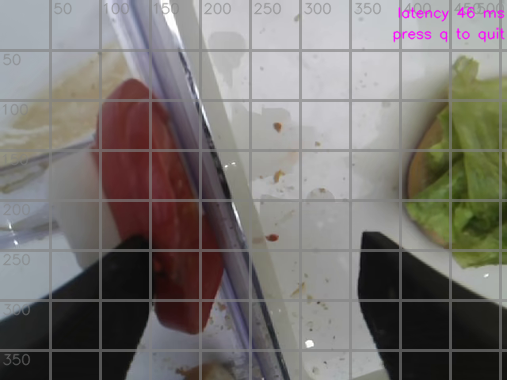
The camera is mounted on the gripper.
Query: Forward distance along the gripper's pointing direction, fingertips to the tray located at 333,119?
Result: 6.9 cm
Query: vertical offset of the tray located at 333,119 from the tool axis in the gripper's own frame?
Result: 2.8 cm up
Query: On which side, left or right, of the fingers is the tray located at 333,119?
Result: right
